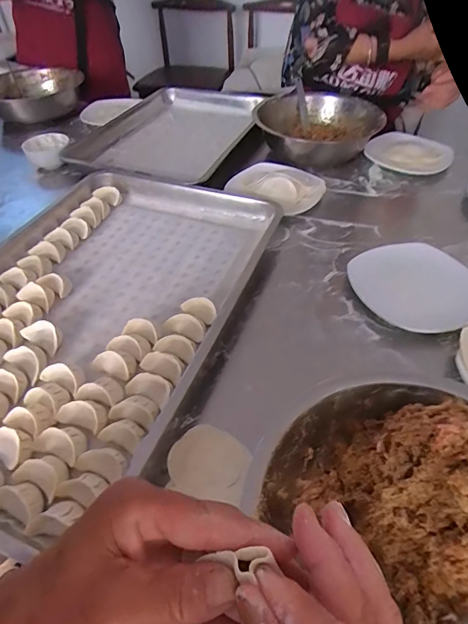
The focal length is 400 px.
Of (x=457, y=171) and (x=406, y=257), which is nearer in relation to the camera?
(x=406, y=257)

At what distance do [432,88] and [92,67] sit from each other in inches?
36.33

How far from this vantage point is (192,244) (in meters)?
0.698

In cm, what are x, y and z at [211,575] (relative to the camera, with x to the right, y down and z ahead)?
(-1.0, 12.1, 18.6)

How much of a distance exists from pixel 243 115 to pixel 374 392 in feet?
2.982

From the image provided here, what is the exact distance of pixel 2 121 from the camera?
1.132 m

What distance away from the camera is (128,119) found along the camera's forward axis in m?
1.025

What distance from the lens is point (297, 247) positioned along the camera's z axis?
2.270 feet

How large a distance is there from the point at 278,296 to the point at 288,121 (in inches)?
22.35

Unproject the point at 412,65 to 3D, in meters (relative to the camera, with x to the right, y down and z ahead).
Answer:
(0.469, -0.648, 1.036)

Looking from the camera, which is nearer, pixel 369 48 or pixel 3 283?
pixel 3 283

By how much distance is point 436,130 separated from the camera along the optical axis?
1928 millimetres

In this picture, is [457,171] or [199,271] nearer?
[199,271]

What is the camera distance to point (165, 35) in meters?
1.821

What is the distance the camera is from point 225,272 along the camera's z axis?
0.636 metres

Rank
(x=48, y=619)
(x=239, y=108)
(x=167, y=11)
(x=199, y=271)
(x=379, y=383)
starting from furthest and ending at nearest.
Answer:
(x=167, y=11) → (x=239, y=108) → (x=199, y=271) → (x=379, y=383) → (x=48, y=619)

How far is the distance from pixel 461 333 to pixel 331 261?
0.224 meters

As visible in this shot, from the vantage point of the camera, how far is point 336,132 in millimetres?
954

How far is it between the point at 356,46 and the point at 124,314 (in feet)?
2.868

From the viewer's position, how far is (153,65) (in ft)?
7.111

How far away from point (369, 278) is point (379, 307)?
0.047 m

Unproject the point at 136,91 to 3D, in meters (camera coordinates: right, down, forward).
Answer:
(-0.480, -1.090, 1.947)

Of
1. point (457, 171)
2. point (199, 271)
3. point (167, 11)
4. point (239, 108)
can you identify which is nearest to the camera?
point (199, 271)
